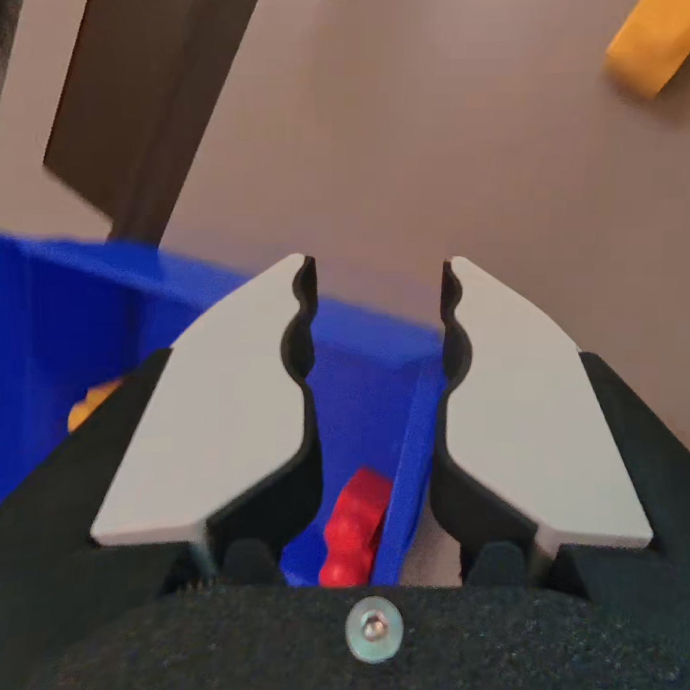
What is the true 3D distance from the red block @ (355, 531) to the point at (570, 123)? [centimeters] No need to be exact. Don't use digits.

twenty-seven centimetres

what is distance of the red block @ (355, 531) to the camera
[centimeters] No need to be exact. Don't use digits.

thirty-two centimetres

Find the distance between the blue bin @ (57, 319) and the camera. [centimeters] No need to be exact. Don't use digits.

thirty-eight centimetres

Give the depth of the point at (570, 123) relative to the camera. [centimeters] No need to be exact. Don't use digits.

twenty-five centimetres

